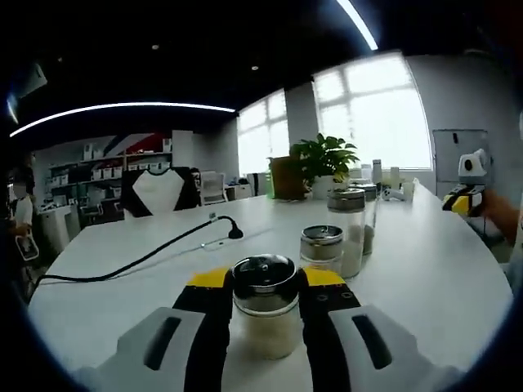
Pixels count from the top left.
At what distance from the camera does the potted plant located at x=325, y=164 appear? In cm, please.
88.7

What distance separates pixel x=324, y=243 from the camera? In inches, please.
5.8

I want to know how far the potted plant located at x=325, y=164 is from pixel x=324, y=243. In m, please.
0.811

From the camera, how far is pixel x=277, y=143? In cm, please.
341.6

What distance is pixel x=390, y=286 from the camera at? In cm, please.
15.8

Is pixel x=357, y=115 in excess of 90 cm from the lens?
Yes

